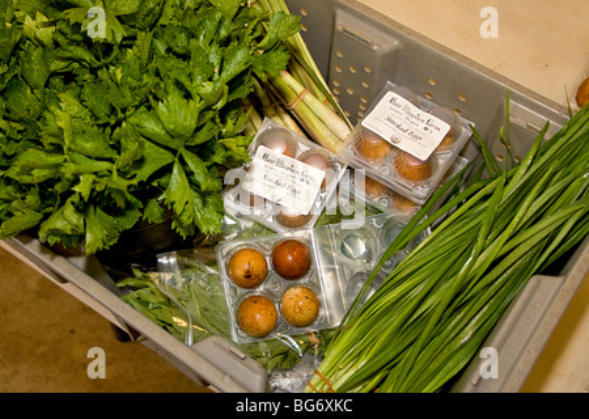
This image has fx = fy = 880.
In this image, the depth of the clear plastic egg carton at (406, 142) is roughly 94 centimetres.
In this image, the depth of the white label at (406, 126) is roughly 95 centimetres.
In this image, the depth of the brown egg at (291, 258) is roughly 94 centimetres.
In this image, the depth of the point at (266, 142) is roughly 98 centimetres.
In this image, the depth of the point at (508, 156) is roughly 95 centimetres.
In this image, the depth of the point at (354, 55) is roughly 98 centimetres.
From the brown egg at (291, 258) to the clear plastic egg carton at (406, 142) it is 17 centimetres.
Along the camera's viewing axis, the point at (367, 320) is 89 centimetres out.
